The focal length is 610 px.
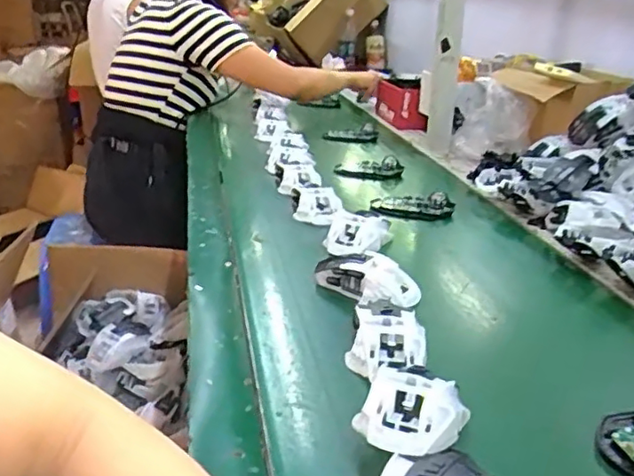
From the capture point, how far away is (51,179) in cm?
224.7

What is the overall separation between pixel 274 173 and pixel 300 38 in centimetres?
150.2

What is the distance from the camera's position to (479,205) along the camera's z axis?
0.93 meters

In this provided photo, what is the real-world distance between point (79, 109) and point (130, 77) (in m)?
1.14

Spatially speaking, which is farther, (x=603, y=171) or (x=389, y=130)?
(x=389, y=130)

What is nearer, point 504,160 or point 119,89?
point 504,160

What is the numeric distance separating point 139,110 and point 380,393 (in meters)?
1.15

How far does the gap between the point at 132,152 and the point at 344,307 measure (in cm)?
99.0

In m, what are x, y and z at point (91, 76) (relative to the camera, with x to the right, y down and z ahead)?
(-0.763, -0.546, 2.066)

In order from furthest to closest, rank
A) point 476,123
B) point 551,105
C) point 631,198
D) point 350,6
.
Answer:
point 350,6 → point 476,123 → point 551,105 → point 631,198

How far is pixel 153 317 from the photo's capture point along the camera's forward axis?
1.11 m

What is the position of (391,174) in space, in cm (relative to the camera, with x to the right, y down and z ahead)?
(12.6, -10.8, 103.4)

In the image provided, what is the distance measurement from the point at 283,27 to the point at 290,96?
0.77m

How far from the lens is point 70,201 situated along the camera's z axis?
88.95 inches

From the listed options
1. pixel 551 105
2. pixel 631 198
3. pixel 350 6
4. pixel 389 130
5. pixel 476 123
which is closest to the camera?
pixel 631 198

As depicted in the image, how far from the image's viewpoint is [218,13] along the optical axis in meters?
1.32

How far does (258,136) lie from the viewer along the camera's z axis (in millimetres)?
1251

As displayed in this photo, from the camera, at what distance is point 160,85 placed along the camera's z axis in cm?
137.9

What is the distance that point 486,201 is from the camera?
3.058 ft

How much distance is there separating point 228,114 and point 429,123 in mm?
468

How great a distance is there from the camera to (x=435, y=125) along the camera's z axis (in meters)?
1.26

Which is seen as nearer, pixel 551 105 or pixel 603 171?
pixel 603 171

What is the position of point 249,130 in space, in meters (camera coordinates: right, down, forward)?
(-0.145, -0.230, 1.301)
